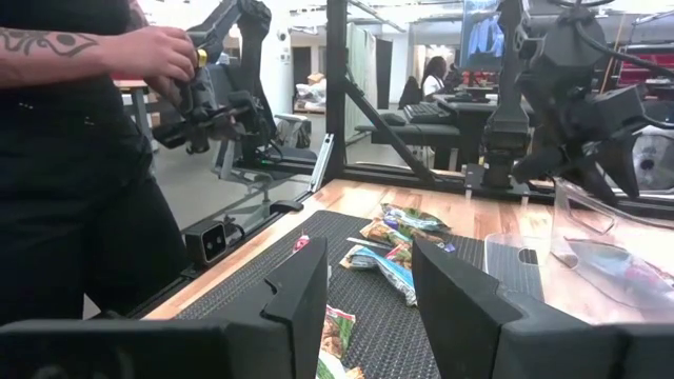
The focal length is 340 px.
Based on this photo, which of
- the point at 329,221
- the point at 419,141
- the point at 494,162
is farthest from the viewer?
the point at 419,141

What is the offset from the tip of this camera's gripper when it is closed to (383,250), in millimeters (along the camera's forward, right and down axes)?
(386, 54, 65)

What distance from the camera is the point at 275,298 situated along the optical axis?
0.216 feet

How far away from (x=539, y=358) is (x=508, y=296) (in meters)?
0.02

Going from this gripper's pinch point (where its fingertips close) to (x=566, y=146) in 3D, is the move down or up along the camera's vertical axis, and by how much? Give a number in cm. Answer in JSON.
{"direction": "up", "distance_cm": 7.4}

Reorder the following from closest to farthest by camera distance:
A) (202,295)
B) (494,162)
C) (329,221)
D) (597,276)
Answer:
(202,295)
(597,276)
(329,221)
(494,162)

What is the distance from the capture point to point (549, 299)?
396mm

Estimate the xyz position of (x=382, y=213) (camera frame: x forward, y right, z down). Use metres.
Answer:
(0.600, 0.076, 0.036)

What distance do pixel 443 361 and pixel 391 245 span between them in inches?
16.90

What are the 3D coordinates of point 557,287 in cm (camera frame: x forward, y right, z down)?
(41.6, 26.8, 11.7)

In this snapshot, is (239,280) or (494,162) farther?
(494,162)

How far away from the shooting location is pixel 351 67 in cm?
76.4

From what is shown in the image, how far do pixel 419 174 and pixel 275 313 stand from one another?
73.3 centimetres

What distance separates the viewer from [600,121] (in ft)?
1.28

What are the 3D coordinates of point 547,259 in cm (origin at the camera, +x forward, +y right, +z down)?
(48.2, 29.5, 9.5)

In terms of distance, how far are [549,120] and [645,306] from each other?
0.24 metres

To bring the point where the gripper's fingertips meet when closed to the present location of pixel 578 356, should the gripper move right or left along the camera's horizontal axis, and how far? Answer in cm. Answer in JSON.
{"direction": "right", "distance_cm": 2.0}

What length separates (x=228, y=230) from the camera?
479 mm

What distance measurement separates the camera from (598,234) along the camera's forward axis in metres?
0.57

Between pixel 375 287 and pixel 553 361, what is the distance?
1.219 ft

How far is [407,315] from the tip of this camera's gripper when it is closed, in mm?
283

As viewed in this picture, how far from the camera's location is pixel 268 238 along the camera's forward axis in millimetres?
529

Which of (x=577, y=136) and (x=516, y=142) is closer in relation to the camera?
(x=577, y=136)

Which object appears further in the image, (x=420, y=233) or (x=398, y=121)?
(x=398, y=121)

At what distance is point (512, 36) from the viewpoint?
641 millimetres

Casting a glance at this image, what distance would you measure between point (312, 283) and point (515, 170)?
1.505 feet

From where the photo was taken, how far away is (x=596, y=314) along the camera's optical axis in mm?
371
